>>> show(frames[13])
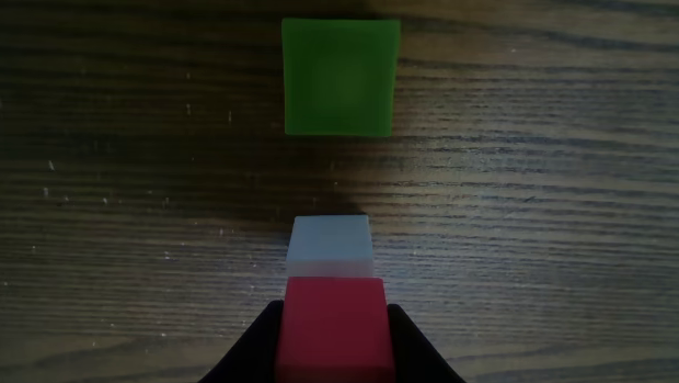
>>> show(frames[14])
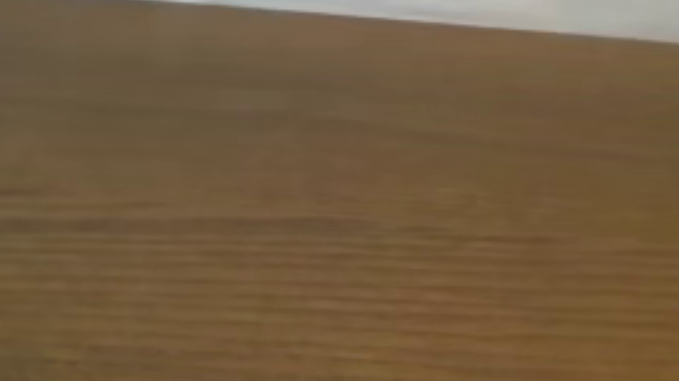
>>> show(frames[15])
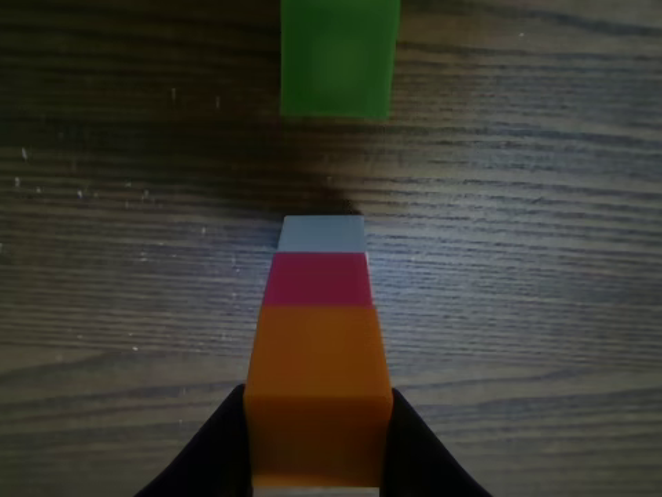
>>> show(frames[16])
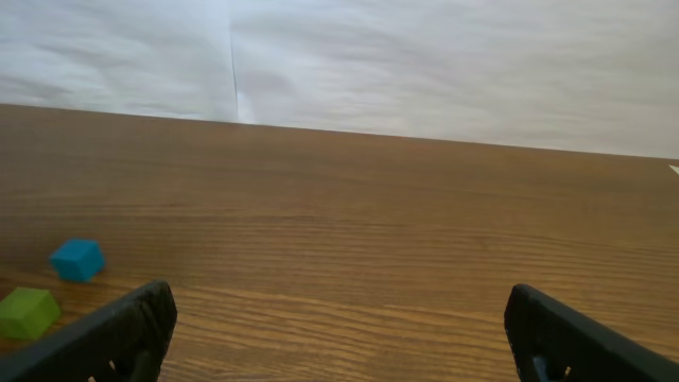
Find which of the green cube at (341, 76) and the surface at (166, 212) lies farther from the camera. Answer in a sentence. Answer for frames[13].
The surface at (166, 212) is the more distant one.
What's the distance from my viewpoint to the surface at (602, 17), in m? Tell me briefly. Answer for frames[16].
0.498 m from the camera.
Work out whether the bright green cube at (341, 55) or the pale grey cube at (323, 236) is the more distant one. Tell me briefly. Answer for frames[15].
The pale grey cube, by depth.
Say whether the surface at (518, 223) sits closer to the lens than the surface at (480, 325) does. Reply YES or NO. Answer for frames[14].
NO
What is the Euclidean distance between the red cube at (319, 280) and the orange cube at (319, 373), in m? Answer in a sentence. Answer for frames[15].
It's about 0.031 m.
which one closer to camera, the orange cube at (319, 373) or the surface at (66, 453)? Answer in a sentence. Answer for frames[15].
The closer one is the orange cube at (319, 373).
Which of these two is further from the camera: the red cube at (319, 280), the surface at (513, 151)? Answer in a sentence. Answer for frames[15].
The surface at (513, 151) is deeper.
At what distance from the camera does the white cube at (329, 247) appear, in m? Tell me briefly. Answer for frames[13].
Maybe 0.106 m.
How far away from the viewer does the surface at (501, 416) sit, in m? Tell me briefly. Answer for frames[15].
Around 0.187 m.
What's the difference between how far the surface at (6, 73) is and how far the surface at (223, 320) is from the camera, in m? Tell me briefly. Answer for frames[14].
Around 0.189 m, I think.
